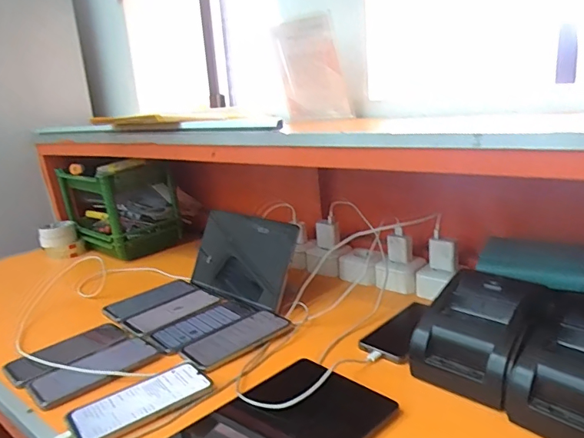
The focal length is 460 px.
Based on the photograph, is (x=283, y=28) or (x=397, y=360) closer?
(x=397, y=360)

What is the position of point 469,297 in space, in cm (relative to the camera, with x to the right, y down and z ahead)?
(24.4, 10.8, 63.3)

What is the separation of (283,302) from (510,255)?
38.0 cm

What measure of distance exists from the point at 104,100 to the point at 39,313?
0.90 metres

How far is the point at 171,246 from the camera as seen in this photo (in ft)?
4.08

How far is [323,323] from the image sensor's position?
2.484 ft

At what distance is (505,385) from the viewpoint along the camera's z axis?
0.53 m

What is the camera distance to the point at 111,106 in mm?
1571

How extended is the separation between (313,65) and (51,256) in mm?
928

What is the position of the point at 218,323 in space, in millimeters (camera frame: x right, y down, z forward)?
(-125, 178, 785)

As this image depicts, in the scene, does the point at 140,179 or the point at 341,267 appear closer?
the point at 341,267

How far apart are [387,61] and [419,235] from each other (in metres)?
0.37

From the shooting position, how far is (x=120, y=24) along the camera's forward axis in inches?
58.45

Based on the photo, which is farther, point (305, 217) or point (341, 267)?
point (305, 217)

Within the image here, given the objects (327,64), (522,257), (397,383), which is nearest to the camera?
(397,383)

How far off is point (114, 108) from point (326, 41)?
966 mm

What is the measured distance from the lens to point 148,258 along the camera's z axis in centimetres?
120.3

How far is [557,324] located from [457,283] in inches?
5.53

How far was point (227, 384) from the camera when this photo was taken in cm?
61.8

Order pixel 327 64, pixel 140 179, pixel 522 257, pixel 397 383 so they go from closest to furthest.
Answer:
pixel 397 383, pixel 522 257, pixel 327 64, pixel 140 179

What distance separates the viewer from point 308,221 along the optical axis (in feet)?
3.55

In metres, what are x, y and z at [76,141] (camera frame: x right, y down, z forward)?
(-0.563, -0.204, 1.205)

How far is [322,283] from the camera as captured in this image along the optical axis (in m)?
0.94
